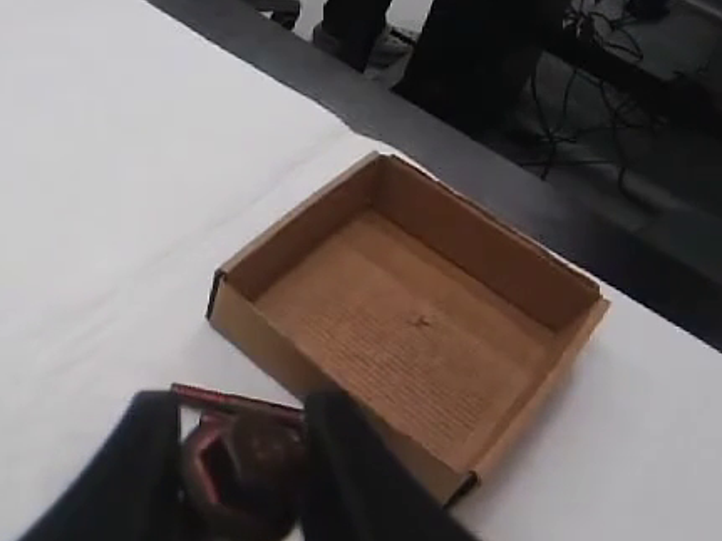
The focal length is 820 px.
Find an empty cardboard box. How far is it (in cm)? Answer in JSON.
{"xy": [409, 317], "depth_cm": 45.6}
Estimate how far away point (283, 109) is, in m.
0.574
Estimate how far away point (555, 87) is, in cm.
204.1
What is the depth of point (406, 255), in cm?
49.0
